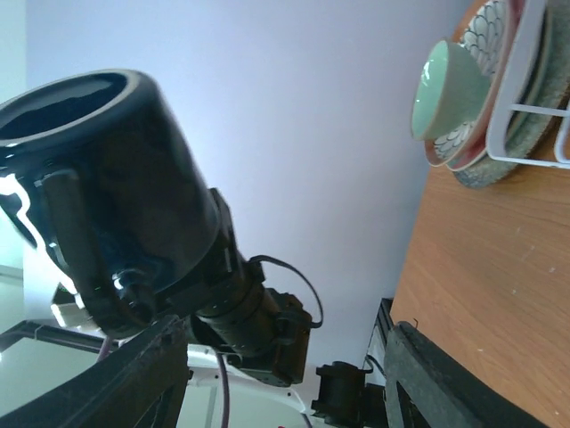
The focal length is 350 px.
Horizontal direction for moving the pale green cup to the dark blue mug? (left/right)
Answer:
left
If the large speckled grey-beige plate near column 487, row 171 were picked up and set down at the dark blue mug, which way would it have moved across the image: left or right?
Answer:
left
In this wrist-camera image, is the pale green cup farther from the camera than the dark blue mug or closer to it?
Answer:
farther
Is the large speckled grey-beige plate near column 487, row 171 down or up from the pale green cup, going by the image?
Answer:
down
